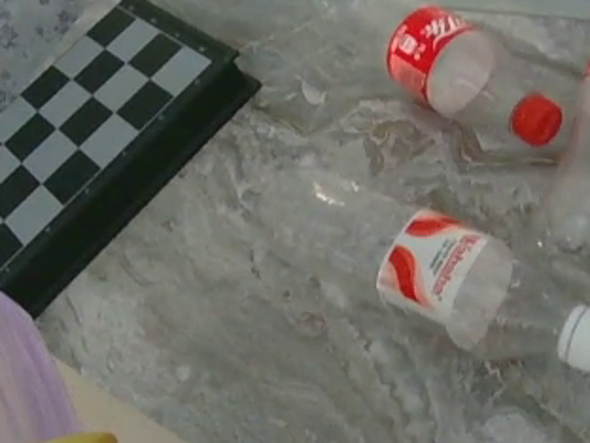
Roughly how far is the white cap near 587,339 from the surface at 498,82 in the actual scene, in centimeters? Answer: Looks like 19.2 centimeters.
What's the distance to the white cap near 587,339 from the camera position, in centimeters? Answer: Close to 35.5 centimeters.
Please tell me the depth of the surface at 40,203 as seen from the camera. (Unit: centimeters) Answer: Roughly 60.0 centimeters.
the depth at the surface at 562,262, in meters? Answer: I'd estimate 0.399 meters.
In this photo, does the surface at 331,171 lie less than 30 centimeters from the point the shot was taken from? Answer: no
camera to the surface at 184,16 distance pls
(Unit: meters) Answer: 0.732 meters, roughly.
